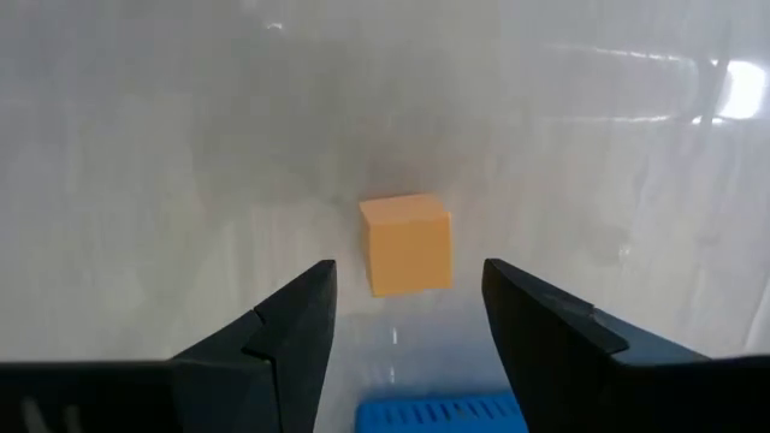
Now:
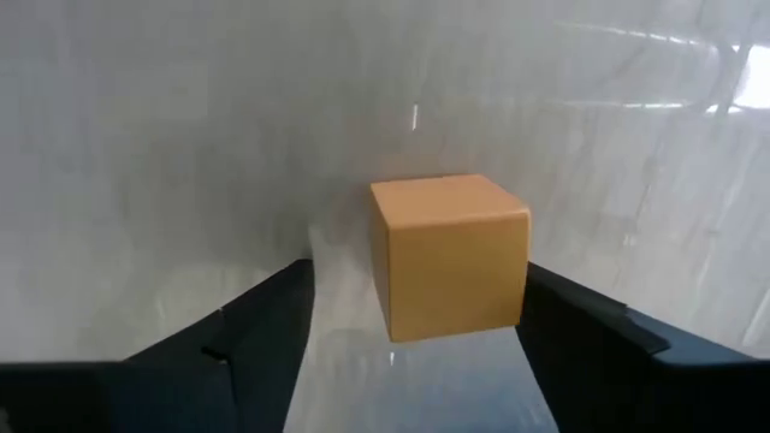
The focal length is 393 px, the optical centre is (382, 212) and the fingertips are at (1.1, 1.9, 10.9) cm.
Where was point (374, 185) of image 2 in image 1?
[361, 203]
